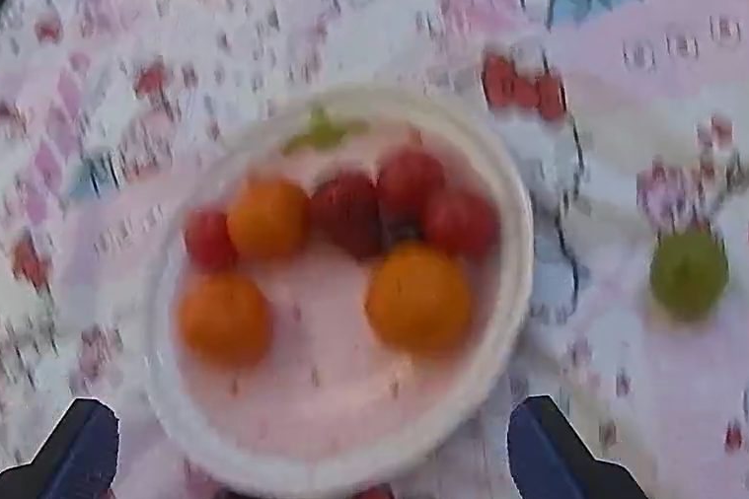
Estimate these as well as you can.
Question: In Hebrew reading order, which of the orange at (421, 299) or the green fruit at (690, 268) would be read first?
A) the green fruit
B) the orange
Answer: A

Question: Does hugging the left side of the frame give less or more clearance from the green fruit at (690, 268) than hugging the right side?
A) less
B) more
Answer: B

